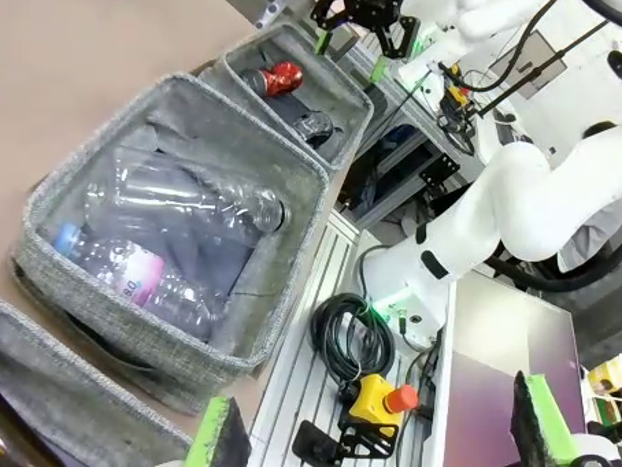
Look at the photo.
<question>What's the spatial distance between point column 407, row 167 and point column 382, row 141? (Unit: m) Digits only.</question>
<answer>0.23</answer>
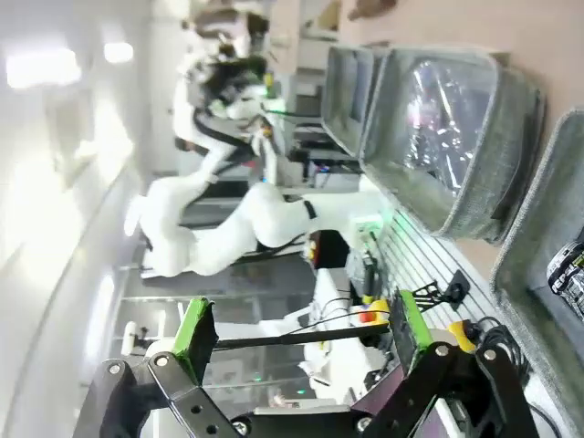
<question>What's the spatial distance between point column 285, row 281 and point column 267, row 363? (Unit: m) Digits only.</question>
<answer>1.12</answer>
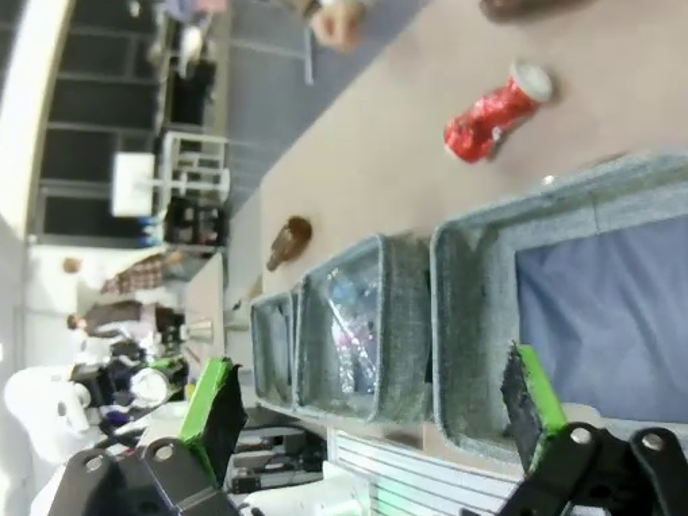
<question>What's the spatial distance between point column 38, row 112 and point column 548, row 37? (Unit: m) Digits only.</question>
<answer>5.75</answer>
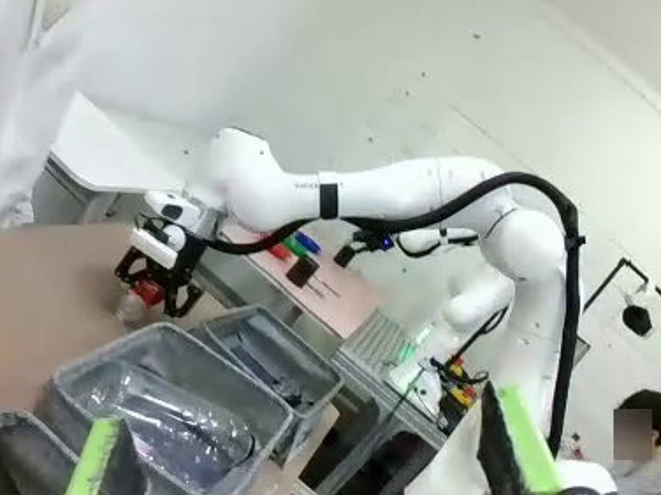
<question>What's the spatial distance between point column 150, row 144 and point column 243, row 100? (Unit: m) Digits only.</question>
<answer>1.17</answer>
